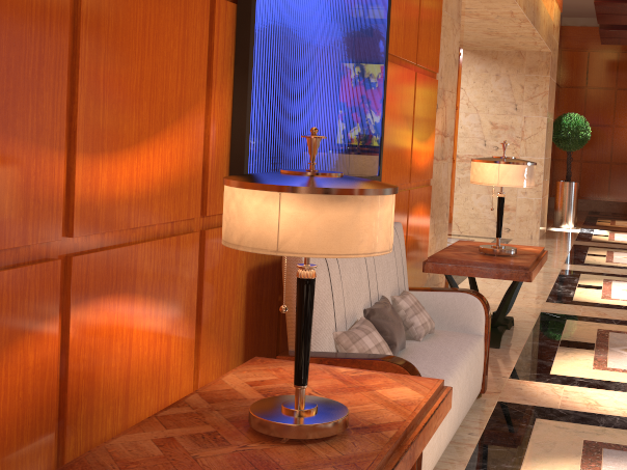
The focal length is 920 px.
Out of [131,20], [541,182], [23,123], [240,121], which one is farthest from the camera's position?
[541,182]

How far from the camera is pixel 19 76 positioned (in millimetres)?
2186

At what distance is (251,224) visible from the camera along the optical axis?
2.27m

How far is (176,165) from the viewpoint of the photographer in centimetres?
297

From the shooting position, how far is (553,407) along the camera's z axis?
192 inches

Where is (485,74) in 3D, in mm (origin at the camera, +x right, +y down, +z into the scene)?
(2526, -2368, 13307)

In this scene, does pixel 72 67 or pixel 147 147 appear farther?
pixel 147 147

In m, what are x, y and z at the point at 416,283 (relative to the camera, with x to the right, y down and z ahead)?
(0.75, 0.36, 6.69)

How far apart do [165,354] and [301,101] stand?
1.34 m

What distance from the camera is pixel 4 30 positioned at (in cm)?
212

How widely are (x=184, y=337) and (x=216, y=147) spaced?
0.66 metres

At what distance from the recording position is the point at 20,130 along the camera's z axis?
7.25 feet

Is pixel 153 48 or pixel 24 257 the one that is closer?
pixel 24 257

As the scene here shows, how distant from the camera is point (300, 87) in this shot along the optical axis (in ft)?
12.6

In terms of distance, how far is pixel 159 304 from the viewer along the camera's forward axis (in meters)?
2.95

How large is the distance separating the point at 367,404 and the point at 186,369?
28.6 inches

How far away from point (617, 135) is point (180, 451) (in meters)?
18.5

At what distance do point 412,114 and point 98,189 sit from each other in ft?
12.6

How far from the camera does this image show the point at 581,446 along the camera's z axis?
427cm

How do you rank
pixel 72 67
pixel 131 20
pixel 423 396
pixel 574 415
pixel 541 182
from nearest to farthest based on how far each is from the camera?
pixel 72 67 < pixel 131 20 < pixel 423 396 < pixel 574 415 < pixel 541 182

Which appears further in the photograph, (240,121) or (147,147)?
(240,121)

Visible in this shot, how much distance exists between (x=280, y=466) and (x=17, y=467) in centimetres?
65

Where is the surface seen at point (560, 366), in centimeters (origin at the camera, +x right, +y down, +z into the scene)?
(156, 84, 577)
